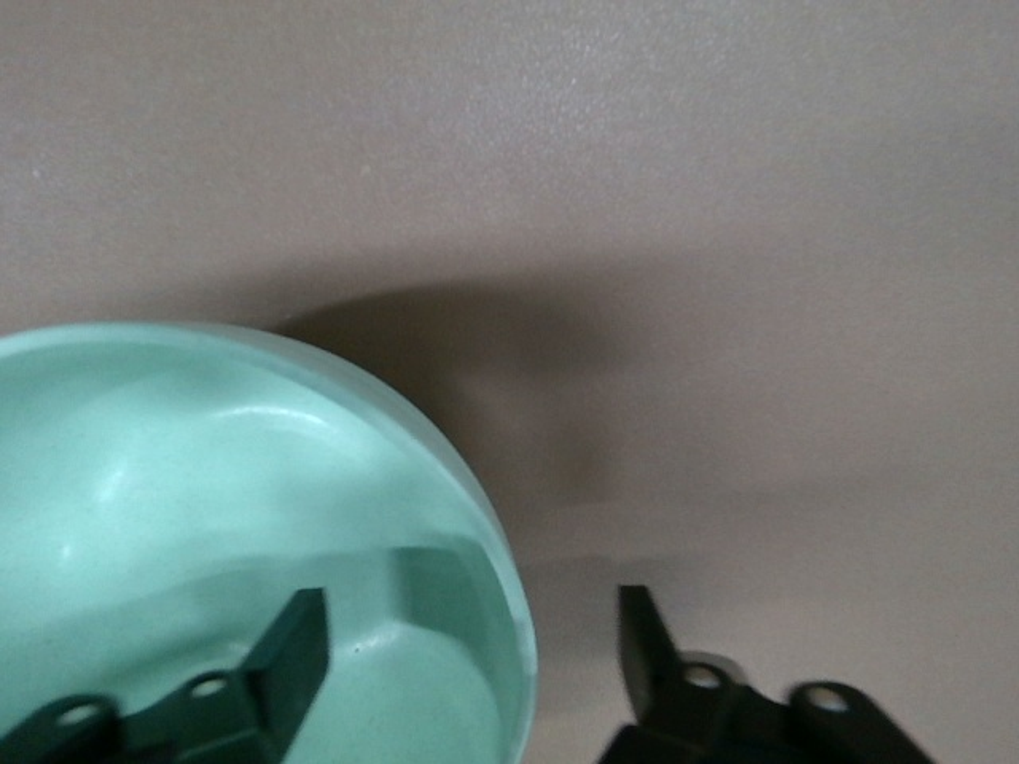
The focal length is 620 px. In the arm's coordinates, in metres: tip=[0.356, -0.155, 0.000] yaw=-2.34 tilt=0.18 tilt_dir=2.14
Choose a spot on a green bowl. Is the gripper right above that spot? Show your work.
Green bowl: at (190, 478)
Going straight down, the gripper lands at: (472, 608)
Gap right in the image ≈ -0.072 m
Gap up in the image ≈ 0.036 m
Image right, in the arm's axes = (cos(yaw), sin(yaw)) = (cos(-2.34), sin(-2.34)) = (-0.696, -0.718)
Image up, in the arm's axes = (-sin(yaw), cos(yaw)) = (0.718, -0.696)
Move = gap right × image right + gap up × image up = -0.072 × (-0.696, -0.718) + 0.036 × (0.718, -0.696) = (0.076, 0.027) m
Target = tip + move = (0.356, -0.155) + (0.076, 0.027) = (0.432, -0.128) m
Distance to move = √(0.076² + 0.027²) = 0.081 m
Lined up (within 0.02 m)? 0.081 ≥ 0.02, so no
